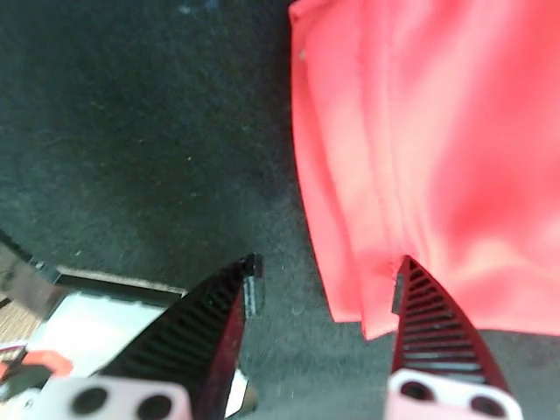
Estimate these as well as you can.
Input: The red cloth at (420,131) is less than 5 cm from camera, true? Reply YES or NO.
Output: NO
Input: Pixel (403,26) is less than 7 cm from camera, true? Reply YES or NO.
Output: NO
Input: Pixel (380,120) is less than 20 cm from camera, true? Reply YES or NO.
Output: YES
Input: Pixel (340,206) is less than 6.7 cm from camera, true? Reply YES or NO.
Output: NO
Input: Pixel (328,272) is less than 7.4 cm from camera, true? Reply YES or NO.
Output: NO
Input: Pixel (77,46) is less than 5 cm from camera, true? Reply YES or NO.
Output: NO
